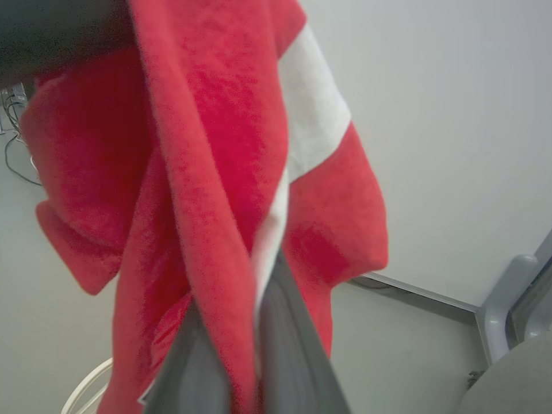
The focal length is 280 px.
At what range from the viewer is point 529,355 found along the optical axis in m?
0.35

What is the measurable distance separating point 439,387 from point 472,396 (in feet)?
0.63

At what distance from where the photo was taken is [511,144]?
494mm

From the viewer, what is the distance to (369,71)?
0.52m

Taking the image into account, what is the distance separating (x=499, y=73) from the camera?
45.5cm

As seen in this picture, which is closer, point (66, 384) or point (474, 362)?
point (66, 384)

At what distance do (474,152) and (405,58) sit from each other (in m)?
0.20

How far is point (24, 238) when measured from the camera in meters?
0.80

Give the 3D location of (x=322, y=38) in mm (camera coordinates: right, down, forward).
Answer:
(84, -307, 517)

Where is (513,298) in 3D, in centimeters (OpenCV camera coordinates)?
(49.5, 19.0, 61.4)

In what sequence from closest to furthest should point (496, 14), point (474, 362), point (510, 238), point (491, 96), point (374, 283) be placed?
point (496, 14), point (491, 96), point (510, 238), point (474, 362), point (374, 283)

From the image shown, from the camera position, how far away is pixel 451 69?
1.558 ft

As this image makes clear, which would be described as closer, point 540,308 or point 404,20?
point 404,20

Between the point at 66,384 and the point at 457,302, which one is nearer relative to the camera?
the point at 66,384

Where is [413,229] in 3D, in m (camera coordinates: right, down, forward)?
(0.291, 0.047, 0.629)

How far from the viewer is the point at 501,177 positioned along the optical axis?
0.52m

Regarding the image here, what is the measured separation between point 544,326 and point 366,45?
674 millimetres

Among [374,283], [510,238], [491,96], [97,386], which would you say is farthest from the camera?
[374,283]

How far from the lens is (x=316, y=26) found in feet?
1.67

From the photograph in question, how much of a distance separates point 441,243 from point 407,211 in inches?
3.94

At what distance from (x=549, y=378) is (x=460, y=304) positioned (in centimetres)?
39.6

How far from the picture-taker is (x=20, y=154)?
128.3 centimetres

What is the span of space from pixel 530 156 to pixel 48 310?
1.03 meters
